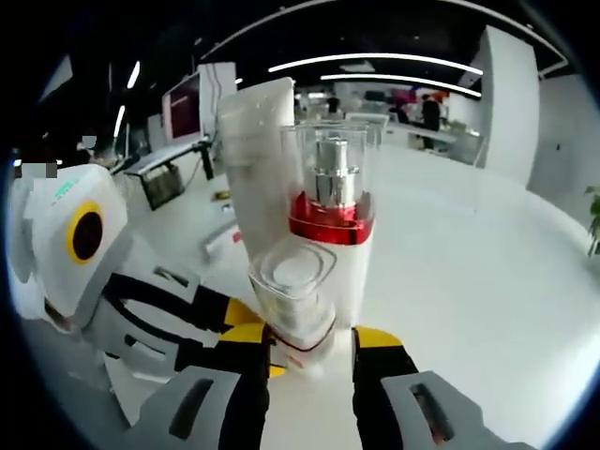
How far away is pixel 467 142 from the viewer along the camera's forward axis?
1365mm

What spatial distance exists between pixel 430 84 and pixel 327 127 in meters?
4.196

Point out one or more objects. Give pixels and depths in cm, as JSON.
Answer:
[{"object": "tube", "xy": [258, 159], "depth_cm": 9.3}, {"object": "pump bottle", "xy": [333, 211], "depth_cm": 8.1}, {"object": "small bottle", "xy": [292, 295], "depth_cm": 6.7}]

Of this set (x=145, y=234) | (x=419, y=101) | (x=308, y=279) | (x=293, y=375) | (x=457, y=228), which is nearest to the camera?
(x=308, y=279)

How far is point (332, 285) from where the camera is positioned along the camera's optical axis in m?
0.091

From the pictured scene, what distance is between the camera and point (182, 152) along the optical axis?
1.540 ft

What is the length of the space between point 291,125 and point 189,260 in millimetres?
260

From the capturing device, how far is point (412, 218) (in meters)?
0.314

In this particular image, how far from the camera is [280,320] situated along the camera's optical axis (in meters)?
0.080

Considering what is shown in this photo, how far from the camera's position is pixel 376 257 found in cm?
24.2

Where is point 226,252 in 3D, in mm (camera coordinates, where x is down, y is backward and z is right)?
(26, -261, -122)

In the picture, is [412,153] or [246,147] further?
[412,153]

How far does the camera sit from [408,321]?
0.541 ft

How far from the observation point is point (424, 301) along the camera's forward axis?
0.181 m

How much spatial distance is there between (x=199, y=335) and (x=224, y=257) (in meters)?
0.120

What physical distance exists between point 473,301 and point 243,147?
0.268 meters

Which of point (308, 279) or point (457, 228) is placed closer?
point (308, 279)

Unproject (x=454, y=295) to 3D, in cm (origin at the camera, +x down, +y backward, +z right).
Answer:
(7.1, -17.9, 16.2)
